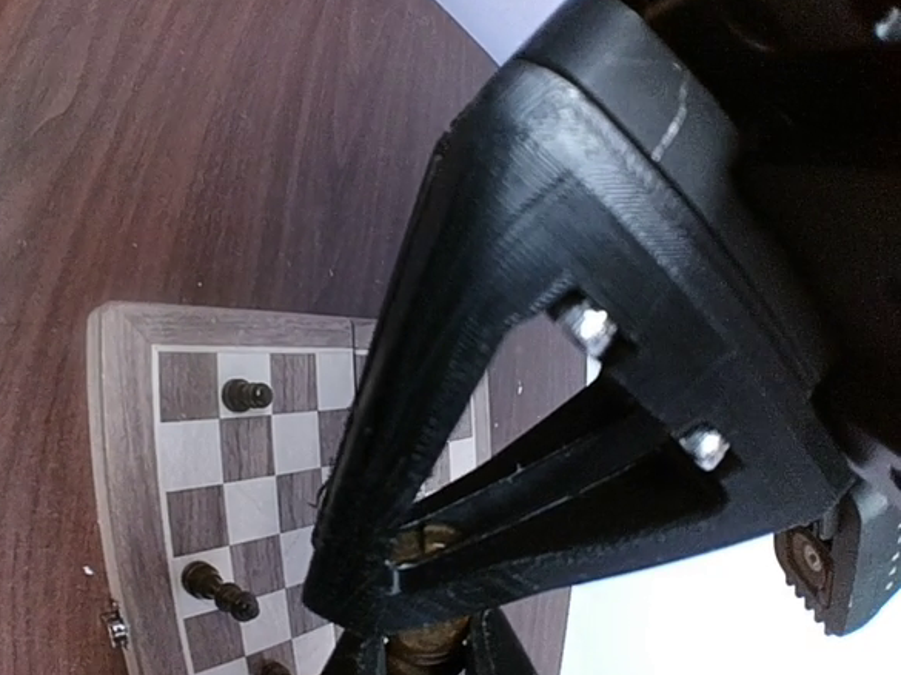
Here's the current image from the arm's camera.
The lateral correction needed for the dark pawn near 245,395 is to the left.
In the left-right direction, the board near 214,486 is displaced from the claw by 9.5cm to the left.
To be level with the board near 214,486, the gripper must still advance 11.8cm.
In the gripper's forward direction, the gap from the tips to the dark pawn near 245,395 measures 13.5cm.
